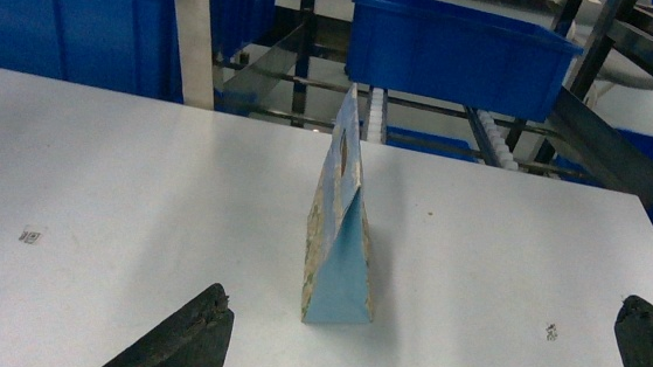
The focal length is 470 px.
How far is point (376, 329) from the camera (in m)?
0.391
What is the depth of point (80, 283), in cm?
37.1
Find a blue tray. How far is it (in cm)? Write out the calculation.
Pixel: (422, 46)
Opposite edges: (352, 30), (562, 79)
Apparent size = √((562 − 352)² + (79 − 30)²) = 216 px
Physical size ≈ 43.4 cm
Depth = focal length × physical size ÷ apparent size = 470 × 43.4 ÷ 216 = 94.4 cm
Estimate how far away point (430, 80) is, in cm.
96.3
